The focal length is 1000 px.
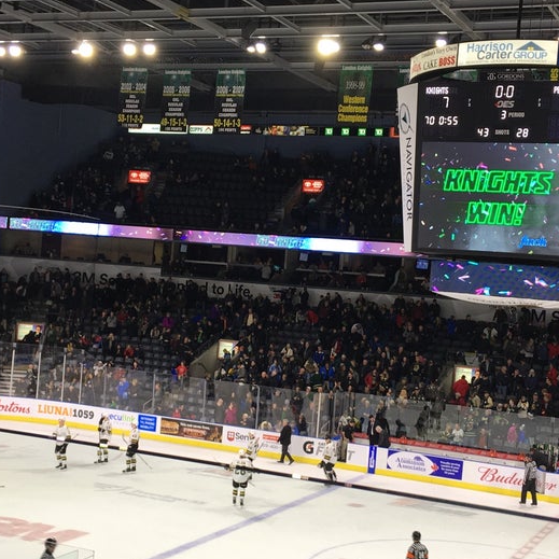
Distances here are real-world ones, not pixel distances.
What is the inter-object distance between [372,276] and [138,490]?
16.5 meters

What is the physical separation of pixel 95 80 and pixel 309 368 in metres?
15.5

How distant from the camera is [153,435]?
1149 inches

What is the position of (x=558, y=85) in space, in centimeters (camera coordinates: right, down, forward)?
(420, -292, 1509)

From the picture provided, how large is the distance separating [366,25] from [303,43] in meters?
4.08

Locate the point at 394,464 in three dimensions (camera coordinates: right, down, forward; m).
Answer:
(3.00, 4.83, 26.12)

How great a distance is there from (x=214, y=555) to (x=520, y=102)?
9191 millimetres

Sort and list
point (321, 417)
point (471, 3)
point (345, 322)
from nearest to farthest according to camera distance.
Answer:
point (471, 3) < point (321, 417) < point (345, 322)

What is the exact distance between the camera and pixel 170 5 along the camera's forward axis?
79.6ft

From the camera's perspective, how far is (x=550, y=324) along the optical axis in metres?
30.4

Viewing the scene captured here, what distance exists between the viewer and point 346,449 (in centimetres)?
2671

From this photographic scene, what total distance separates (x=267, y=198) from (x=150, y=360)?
839cm

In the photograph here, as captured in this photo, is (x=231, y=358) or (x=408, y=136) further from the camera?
(x=231, y=358)

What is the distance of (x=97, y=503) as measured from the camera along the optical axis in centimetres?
2099

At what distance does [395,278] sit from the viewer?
3538 centimetres

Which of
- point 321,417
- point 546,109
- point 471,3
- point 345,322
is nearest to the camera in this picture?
point 546,109

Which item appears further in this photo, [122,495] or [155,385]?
[155,385]

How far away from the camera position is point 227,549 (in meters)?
18.0

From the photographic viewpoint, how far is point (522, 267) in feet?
50.2

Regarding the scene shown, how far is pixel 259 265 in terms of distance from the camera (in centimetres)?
3800

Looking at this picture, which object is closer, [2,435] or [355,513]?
[355,513]

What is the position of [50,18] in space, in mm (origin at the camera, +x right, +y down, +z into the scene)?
(-6252, -7103, 27298)

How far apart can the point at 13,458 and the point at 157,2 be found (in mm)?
11799
